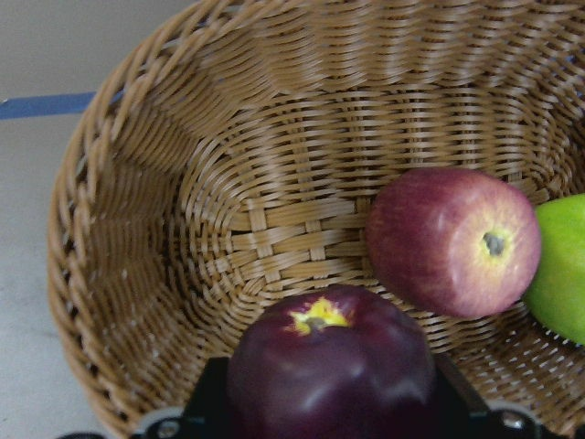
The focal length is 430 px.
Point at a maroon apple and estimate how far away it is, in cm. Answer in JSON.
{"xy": [329, 367], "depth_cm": 12.6}
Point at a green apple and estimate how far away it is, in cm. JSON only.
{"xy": [562, 269], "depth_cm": 21.4}
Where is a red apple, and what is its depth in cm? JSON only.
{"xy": [452, 240], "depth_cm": 18.3}
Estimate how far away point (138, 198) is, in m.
0.20
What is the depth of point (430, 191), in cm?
19.3
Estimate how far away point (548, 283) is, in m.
0.22
